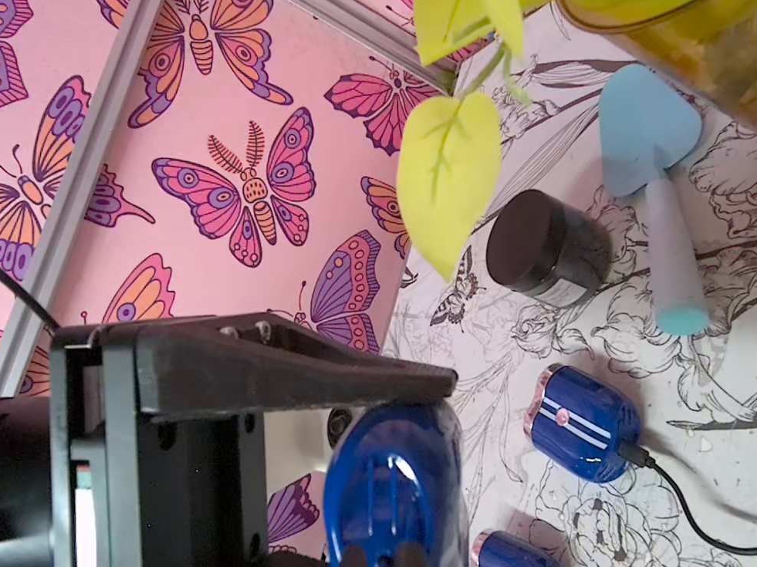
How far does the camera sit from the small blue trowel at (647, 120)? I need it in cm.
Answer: Roughly 36.4 cm.
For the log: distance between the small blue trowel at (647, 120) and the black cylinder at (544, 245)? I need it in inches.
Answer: Roughly 4.5 in.
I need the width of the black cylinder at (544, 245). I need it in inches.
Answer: Roughly 3.4 in.
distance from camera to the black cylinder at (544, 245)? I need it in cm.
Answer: Roughly 35.1 cm.
